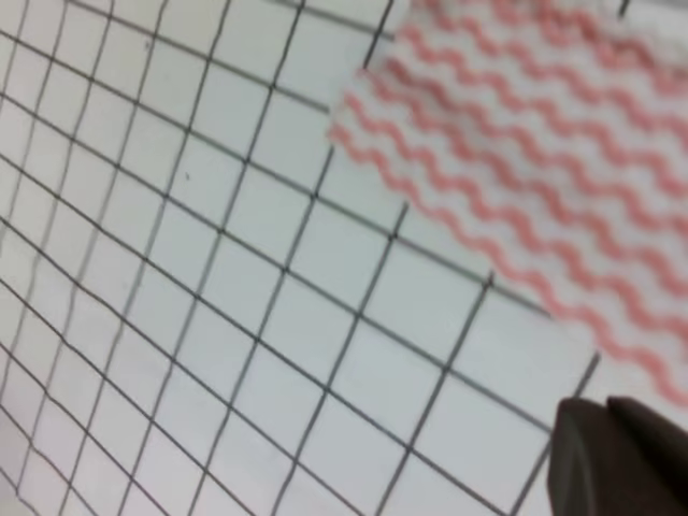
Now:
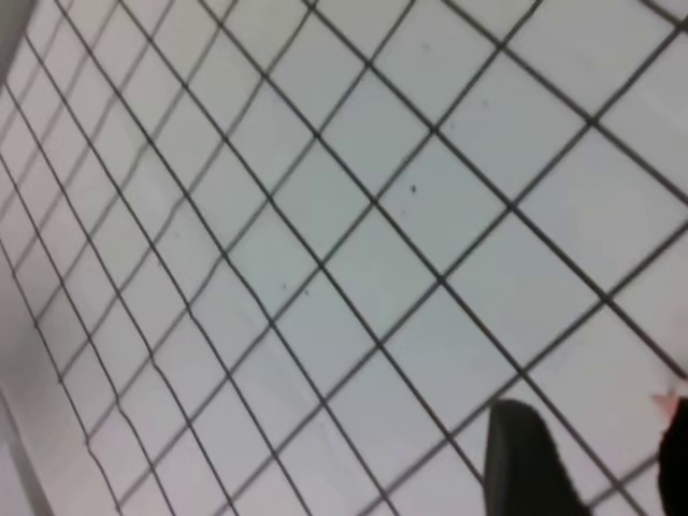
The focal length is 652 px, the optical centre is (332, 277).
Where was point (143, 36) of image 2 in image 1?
out of view
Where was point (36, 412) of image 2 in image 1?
out of view
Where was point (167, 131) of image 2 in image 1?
out of view
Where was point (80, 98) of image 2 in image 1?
out of view
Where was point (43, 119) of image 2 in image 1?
out of view
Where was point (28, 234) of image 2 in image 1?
out of view
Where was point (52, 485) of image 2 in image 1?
out of view
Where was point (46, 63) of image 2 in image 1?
out of view
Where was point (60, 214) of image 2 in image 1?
out of view
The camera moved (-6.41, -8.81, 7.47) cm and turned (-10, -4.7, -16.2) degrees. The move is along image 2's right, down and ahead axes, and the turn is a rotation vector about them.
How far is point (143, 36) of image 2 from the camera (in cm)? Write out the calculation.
Match in image 1: out of view, so can't triangulate
Depth: about 35.1 cm
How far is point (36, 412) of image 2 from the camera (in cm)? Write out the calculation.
Match in image 1: out of view, so can't triangulate
Depth: about 41.4 cm
